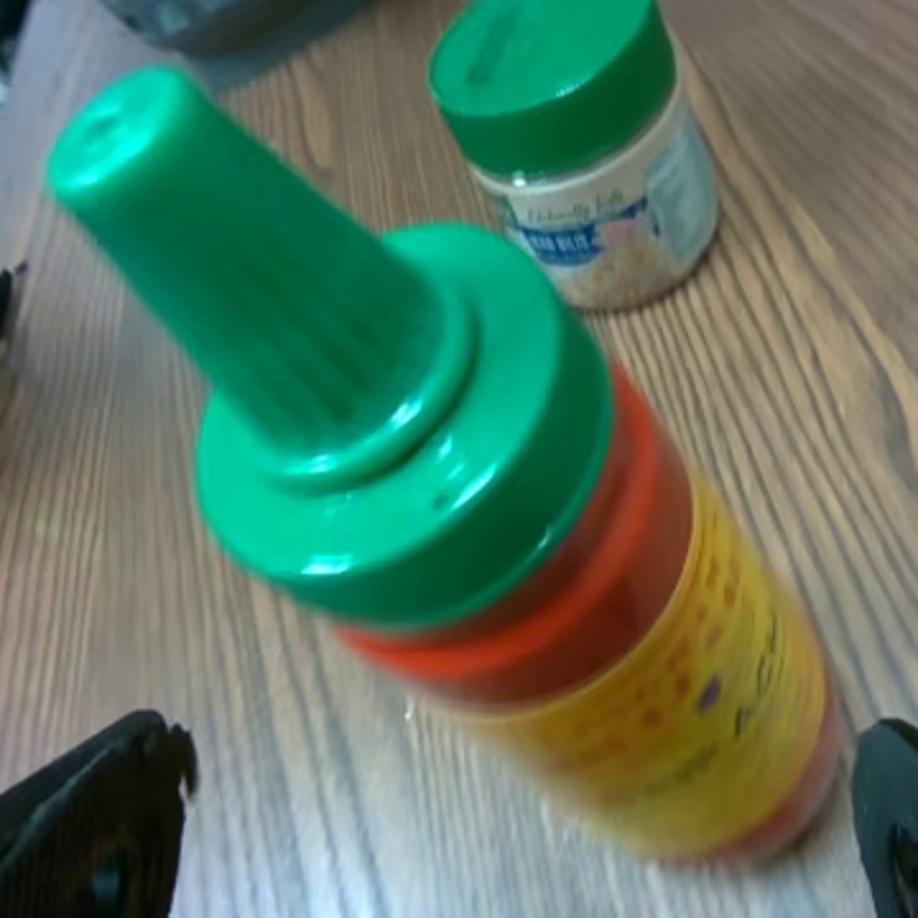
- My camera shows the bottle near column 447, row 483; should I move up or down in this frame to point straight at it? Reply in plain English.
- Looks like up.
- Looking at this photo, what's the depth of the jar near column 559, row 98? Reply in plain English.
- Roughly 20.5 centimeters from the viewpoint.
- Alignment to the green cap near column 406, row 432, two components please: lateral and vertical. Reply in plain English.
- That's 1.1 centimeters left and 4.3 centimeters up.
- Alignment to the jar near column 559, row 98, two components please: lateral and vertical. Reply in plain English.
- 0.4 centimeters right and 6.7 centimeters up.
